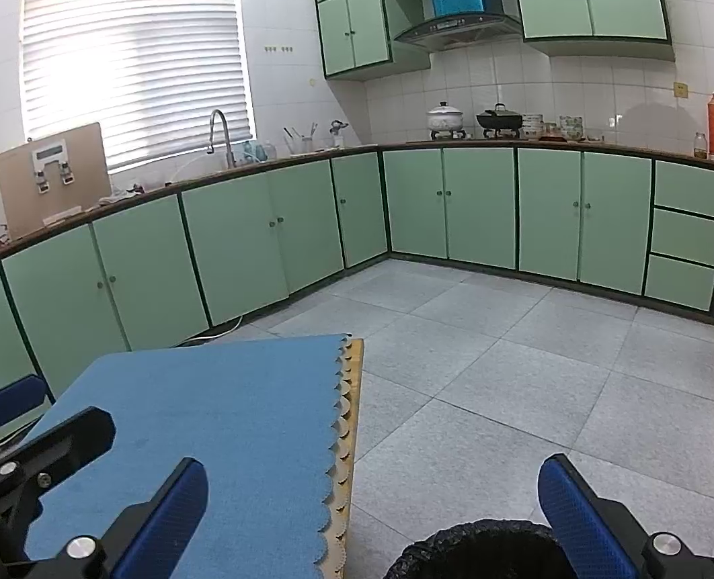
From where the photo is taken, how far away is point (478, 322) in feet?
5.794

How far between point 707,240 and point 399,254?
75.57 inches

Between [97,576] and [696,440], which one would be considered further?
[696,440]

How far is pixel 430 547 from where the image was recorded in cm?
48.1

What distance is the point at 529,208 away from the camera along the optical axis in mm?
2011

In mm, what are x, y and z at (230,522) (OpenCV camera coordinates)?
(-125, 219, 337)

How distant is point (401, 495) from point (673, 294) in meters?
1.635

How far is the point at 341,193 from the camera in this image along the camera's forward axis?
241.0 centimetres

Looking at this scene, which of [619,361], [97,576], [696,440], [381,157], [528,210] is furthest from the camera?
[381,157]

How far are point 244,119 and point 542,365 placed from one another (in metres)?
2.222

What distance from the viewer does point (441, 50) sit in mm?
2540

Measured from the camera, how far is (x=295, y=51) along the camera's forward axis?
2.591 meters

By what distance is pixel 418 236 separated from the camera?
259.9cm

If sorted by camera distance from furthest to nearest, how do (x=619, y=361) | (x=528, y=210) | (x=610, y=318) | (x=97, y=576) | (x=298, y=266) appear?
(x=298, y=266), (x=528, y=210), (x=610, y=318), (x=619, y=361), (x=97, y=576)

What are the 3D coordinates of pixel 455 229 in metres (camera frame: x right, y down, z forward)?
(0.578, -0.364, 2.391)

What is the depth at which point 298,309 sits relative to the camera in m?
2.160

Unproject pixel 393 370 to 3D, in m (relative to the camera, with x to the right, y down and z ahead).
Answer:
(0.134, 0.297, 1.493)

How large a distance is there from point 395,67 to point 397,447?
2.513 m

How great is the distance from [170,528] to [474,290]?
2.142m

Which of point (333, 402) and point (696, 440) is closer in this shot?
point (333, 402)

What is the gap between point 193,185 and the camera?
1.751 m

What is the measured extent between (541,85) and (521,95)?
0.156 m

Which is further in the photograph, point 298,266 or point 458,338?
point 298,266
